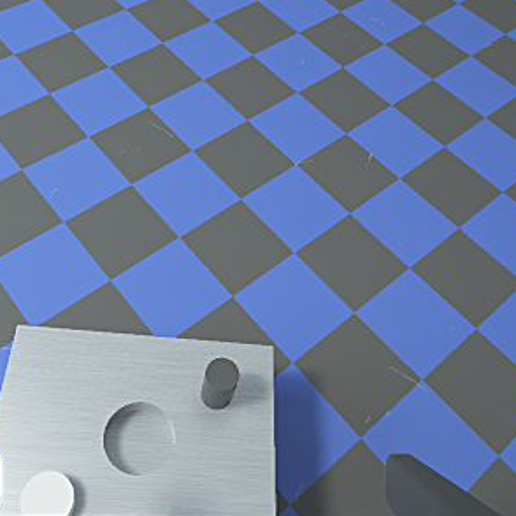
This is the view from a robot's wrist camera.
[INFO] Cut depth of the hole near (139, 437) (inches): 0.4 inches
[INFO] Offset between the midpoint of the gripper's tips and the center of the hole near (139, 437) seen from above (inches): 1.5 inches
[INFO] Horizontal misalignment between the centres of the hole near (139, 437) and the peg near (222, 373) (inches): 1.5 inches
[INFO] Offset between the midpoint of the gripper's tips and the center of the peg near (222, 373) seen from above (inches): 2.2 inches
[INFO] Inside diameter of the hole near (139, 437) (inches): 1.2 inches
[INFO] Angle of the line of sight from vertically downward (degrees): 33°
